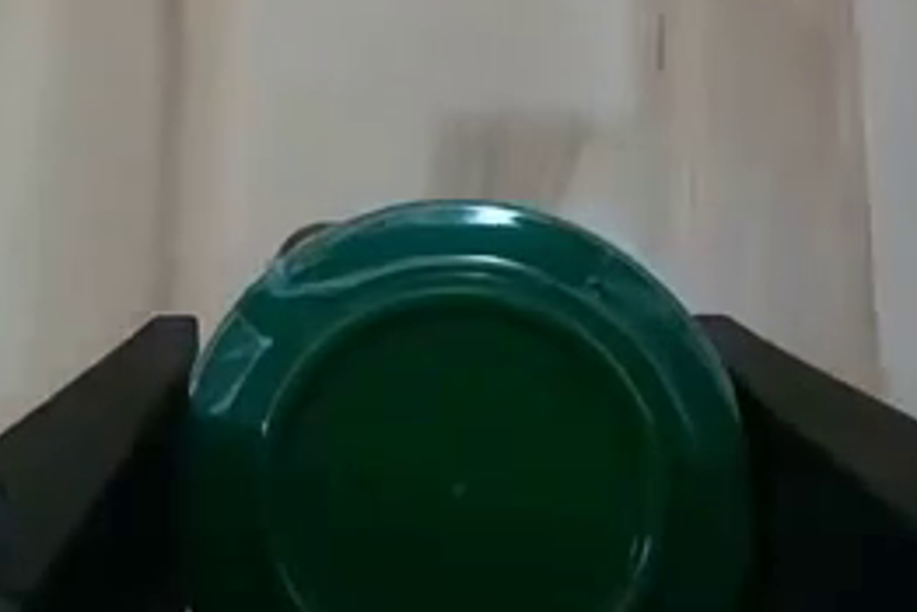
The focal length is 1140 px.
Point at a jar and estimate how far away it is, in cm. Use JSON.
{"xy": [467, 480], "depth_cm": 8.3}
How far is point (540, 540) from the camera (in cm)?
8.3
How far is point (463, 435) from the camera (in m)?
0.084
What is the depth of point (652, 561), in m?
0.082
